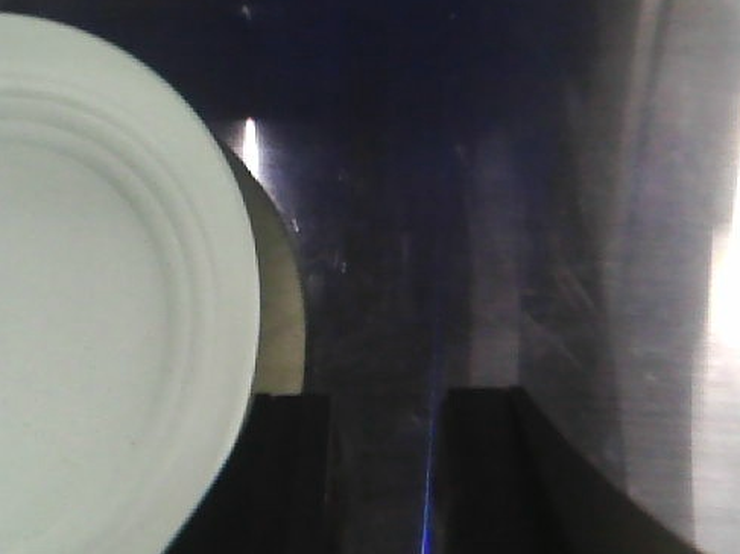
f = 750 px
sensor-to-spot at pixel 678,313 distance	24 centimetres
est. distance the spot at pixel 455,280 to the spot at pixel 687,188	8 centimetres
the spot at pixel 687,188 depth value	25 centimetres
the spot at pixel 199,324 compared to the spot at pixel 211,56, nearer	the spot at pixel 199,324
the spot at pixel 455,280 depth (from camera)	25 centimetres
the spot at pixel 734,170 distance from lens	25 centimetres
